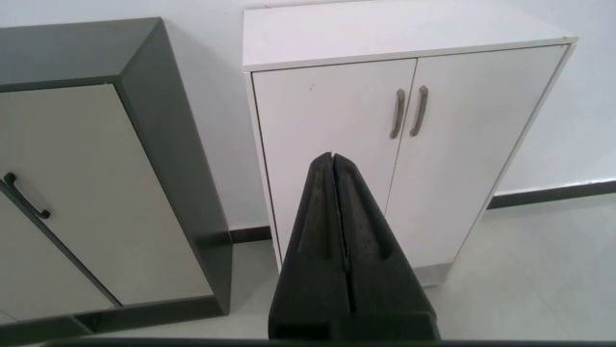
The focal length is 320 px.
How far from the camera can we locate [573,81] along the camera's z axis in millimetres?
940

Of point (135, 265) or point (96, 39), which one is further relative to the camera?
point (135, 265)

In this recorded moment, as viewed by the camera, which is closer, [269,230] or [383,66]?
[383,66]

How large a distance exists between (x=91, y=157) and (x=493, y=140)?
2.435ft

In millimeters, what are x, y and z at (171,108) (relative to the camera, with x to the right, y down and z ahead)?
(-281, -145, 675)

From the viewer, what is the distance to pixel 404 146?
0.614m

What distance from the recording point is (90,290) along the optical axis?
0.817 m

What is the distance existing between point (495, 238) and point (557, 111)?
1.573 feet

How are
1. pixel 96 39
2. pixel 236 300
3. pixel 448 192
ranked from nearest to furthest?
1. pixel 96 39
2. pixel 448 192
3. pixel 236 300

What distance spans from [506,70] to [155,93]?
61.6 centimetres

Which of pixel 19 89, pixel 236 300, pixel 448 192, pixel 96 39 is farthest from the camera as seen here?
pixel 236 300

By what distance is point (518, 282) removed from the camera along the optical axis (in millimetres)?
1065

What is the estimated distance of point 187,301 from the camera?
0.962 m

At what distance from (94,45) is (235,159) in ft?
1.542

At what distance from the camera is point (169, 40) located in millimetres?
707

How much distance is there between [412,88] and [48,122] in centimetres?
57.3

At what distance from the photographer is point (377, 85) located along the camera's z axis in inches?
20.13

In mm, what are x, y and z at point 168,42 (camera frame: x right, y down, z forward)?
(-298, -295, 700)

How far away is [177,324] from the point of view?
1.011m

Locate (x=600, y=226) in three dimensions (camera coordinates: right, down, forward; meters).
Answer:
(1.127, 0.190, 1.203)

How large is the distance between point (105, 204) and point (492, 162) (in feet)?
2.598

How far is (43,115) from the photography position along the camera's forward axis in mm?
478

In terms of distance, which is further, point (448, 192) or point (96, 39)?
point (448, 192)
